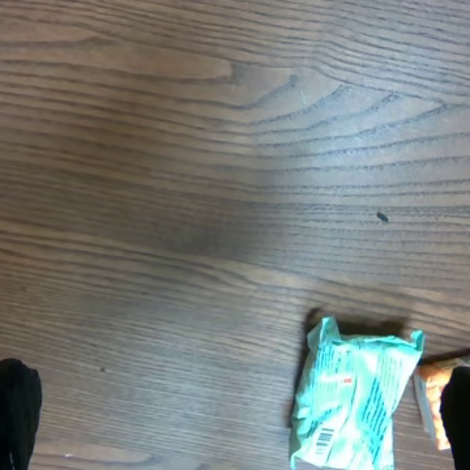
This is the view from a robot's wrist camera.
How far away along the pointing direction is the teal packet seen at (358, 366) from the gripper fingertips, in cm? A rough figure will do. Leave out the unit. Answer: 13
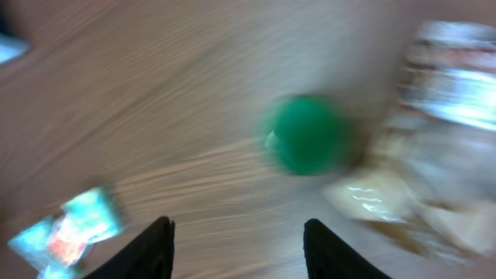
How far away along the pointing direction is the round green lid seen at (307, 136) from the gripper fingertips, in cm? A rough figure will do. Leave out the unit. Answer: 12
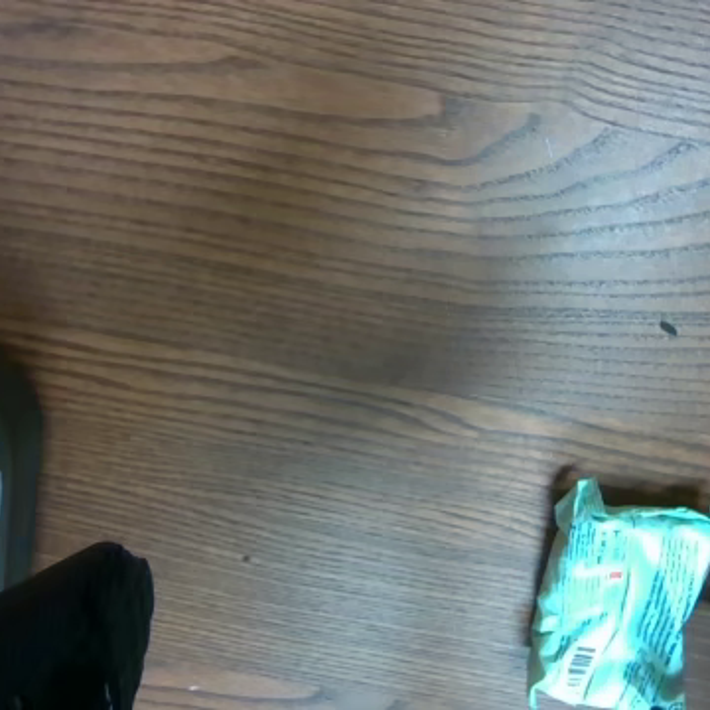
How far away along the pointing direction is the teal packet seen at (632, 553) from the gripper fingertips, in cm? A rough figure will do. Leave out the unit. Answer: 13
